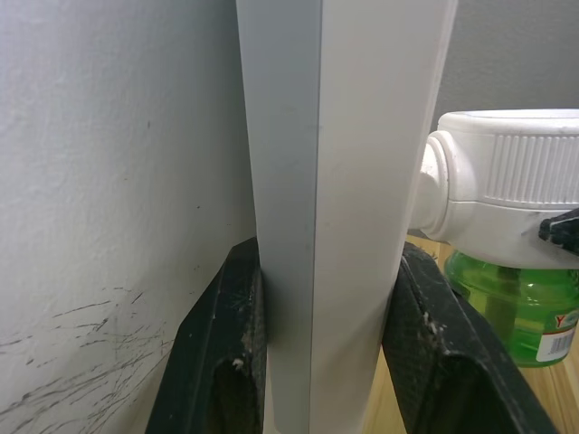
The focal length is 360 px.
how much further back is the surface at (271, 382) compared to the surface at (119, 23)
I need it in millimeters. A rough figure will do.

23 mm

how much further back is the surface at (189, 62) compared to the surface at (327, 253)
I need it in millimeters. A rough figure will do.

20 mm

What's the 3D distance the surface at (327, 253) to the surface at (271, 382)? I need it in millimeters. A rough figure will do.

48 mm

